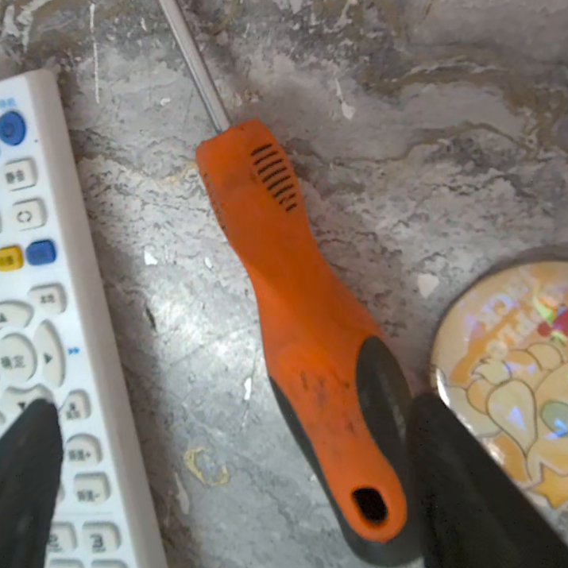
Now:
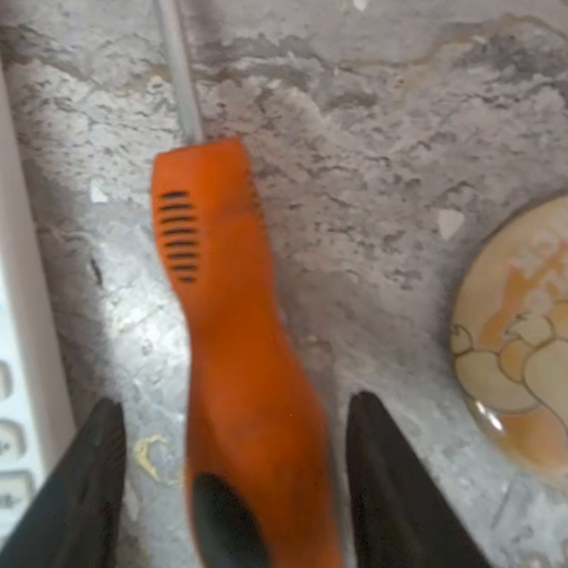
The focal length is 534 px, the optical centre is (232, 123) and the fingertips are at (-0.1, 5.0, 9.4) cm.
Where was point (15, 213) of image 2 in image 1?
[89, 276]
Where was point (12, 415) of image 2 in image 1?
[91, 430]
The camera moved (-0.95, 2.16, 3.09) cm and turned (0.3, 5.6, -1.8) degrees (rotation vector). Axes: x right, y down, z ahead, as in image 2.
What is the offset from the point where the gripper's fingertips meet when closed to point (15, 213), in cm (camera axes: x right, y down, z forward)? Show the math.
Match in image 1: (89, 276)
Lens distortion: small, but non-square pixels can throw off triangulation
Depth by eye: about 11.2 cm
Right of the camera = (x - centre x) * depth / focal length = (15 - 232) * 11.2 / 534 = -4.6 cm
Down from the camera = (y - centre y) * depth / focal length = (213 - 123) * 11.2 / 534 = 1.9 cm
From the fingertips = (right, down, depth) - fingertips = (-4.6, 1.9, 11.2) - (-0.1, 5.0, 9.4) = (-4.5, -3.1, 1.8) cm
Is that point where the fingertips would close? no
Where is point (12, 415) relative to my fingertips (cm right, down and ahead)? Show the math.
Match in image 1: (91, 430)
Lens distortion: small, but non-square pixels can throw off triangulation
Depth by eye: about 11.0 cm
Right of the camera: about -4.5 cm
Down from the camera: about 5.6 cm
From the fingertips = (right, down, depth) - fingertips = (-4.5, 5.6, 11.0) - (-0.1, 5.0, 9.4) = (-4.4, 0.6, 1.6) cm
Is that point where the fingertips would close? maybe
